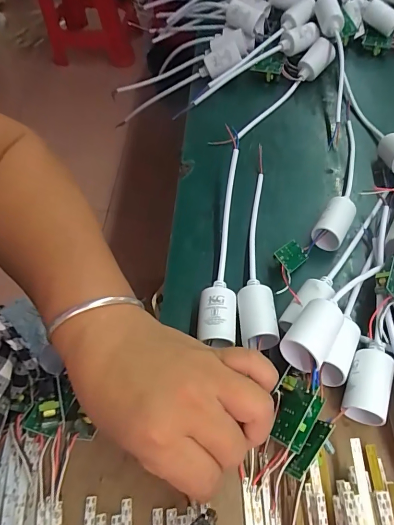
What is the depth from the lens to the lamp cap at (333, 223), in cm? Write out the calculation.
Edge pixels: (349, 197), (320, 248)
Physical span parallel to the image plane ≈ 5.3 cm
Span in pixels = √((349 - 320)² + (248 - 197)²) = 59 px
Focal length ≈ 370 px
Distance from the camera = focal length × physical span / span in pixels = 370 × 5.3 / 59 = 33.2 cm
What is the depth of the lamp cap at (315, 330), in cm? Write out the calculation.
Edge pixels: (334, 297), (289, 364)
Physical span parallel to the image plane ≈ 5.4 cm
Span in pixels = √((334 - 289)² + (364 - 297)²) = 81 px
Distance from the camera = focal length × physical span / span in pixels = 370 × 5.4 / 81 = 24.7 cm
